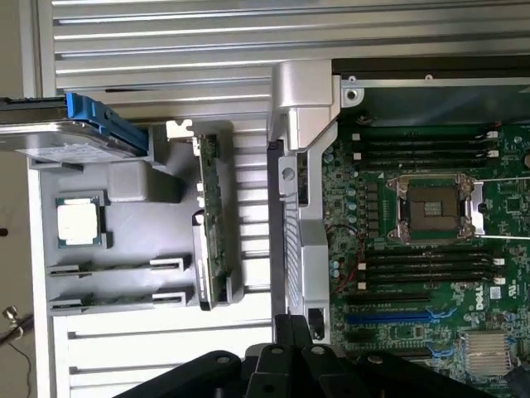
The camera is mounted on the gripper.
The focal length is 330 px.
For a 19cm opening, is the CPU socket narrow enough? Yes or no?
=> Yes
